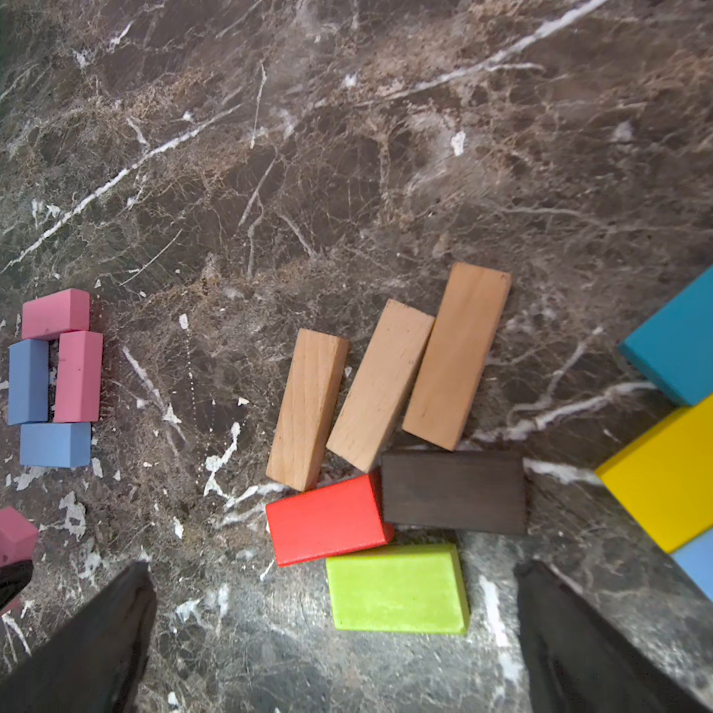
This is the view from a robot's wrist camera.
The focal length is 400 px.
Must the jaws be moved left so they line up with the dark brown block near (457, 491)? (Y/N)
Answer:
N
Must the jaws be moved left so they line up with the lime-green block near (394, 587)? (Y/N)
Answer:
N
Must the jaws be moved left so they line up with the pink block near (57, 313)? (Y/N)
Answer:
Y
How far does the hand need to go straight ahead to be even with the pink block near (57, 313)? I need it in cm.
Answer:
21.6 cm
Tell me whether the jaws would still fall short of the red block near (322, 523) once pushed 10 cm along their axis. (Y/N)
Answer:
N
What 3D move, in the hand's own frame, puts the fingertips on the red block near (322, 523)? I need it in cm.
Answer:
left: 0.6 cm, down: 6.6 cm, forward: 7.8 cm
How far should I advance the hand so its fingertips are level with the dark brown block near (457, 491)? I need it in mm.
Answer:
66 mm
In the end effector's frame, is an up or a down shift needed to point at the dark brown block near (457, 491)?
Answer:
down
